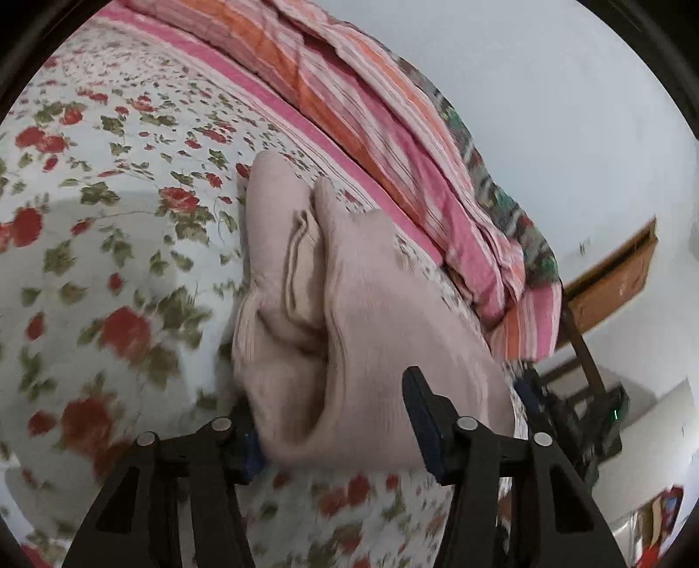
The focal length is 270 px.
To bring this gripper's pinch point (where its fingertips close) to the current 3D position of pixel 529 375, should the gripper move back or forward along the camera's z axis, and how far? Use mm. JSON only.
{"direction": "forward", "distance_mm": 126}

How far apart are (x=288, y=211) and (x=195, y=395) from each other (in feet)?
0.375

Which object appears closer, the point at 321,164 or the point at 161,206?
the point at 161,206

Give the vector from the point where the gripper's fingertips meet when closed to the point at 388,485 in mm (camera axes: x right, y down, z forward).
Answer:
(26, 74, 3)

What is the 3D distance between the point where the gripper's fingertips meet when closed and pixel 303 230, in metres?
0.082

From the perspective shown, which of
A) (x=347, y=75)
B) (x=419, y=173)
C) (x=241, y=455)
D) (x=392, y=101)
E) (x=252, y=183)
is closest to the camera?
(x=241, y=455)

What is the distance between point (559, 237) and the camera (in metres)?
0.961

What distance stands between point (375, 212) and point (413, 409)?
0.901 ft

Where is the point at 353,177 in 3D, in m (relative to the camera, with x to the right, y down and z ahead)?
(0.013, -0.203, 0.397)

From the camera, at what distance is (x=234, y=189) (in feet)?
0.528

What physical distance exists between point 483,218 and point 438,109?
27.6cm

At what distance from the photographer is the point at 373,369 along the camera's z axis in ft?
0.399

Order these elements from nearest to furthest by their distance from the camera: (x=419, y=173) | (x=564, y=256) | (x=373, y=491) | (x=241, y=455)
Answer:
(x=241, y=455)
(x=373, y=491)
(x=419, y=173)
(x=564, y=256)

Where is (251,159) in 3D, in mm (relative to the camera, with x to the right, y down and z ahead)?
(-83, -129, 205)

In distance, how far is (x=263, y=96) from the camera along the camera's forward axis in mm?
301

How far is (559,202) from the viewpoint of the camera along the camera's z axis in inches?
31.35

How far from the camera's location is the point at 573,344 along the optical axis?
2.166 feet

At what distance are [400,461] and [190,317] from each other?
0.401ft

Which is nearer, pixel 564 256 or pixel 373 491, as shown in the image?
pixel 373 491

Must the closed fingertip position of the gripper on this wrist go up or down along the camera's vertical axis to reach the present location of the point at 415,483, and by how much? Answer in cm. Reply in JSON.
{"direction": "down", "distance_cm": 9.0}

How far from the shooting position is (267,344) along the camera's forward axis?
11.0 cm

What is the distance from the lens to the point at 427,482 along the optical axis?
6.36 inches

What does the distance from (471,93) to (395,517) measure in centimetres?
86.4

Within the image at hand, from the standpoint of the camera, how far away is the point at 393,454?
11.7 cm

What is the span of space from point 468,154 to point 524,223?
0.288 meters

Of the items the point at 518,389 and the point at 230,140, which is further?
the point at 518,389

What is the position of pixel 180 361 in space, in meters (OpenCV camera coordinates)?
(-0.062, 0.022, 0.086)
